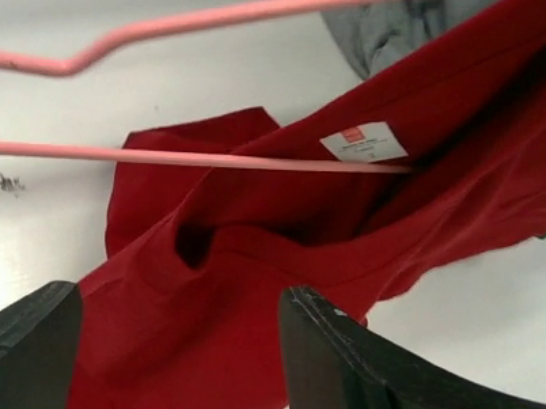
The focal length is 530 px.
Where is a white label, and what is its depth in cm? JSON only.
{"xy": [370, 143], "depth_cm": 18.7}
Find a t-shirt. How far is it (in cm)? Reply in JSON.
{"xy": [511, 110], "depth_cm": 16.4}
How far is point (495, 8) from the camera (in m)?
0.135
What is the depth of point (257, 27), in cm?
52.2
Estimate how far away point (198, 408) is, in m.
0.338
